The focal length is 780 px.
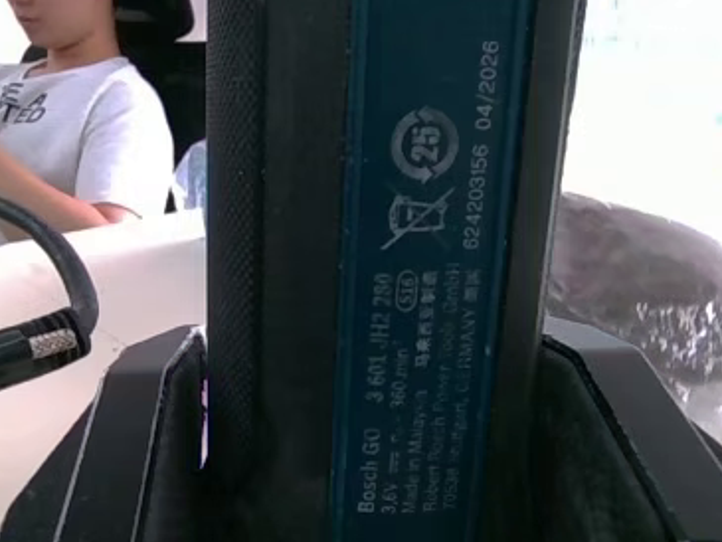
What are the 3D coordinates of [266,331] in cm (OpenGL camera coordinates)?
(-0.9, -0.6, -7.1)

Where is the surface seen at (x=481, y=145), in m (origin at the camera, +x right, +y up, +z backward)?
(0.010, 0.010, -0.068)

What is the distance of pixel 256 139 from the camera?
6.8 cm

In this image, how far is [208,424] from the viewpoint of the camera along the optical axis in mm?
79

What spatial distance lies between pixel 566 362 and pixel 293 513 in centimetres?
3.0

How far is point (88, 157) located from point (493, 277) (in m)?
0.92

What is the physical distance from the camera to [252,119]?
2.69 inches

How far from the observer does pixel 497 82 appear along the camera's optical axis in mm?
67

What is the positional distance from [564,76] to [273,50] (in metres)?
0.03

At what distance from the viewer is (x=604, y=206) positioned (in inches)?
16.31

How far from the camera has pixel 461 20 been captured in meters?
0.07

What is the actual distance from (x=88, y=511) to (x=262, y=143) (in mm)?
34

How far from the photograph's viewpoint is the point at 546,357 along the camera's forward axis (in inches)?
3.17

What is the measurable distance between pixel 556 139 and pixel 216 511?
1.92 inches

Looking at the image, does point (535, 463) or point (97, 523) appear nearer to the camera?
point (97, 523)

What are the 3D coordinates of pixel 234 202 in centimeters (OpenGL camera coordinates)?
(-1.2, 0.6, -7.1)

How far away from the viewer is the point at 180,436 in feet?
0.24

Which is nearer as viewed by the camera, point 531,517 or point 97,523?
point 97,523

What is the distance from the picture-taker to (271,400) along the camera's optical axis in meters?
0.07

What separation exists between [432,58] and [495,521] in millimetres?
44
